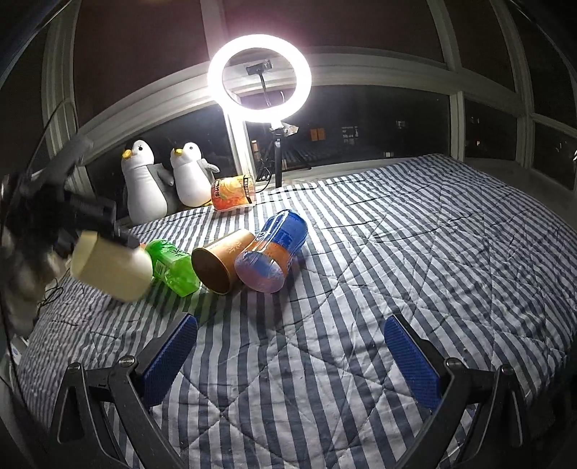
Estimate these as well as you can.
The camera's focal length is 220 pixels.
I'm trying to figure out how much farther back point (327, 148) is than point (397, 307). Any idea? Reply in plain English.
Roughly 0.487 meters.

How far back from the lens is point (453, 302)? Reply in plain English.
0.210 meters, roughly.

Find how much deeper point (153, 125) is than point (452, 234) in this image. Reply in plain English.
0.252 meters, approximately.

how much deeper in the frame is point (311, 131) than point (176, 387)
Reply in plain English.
Looks like 0.495 meters.

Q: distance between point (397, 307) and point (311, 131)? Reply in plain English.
It's about 0.647 meters.

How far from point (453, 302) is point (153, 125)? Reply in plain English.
I'd say 0.897 meters.

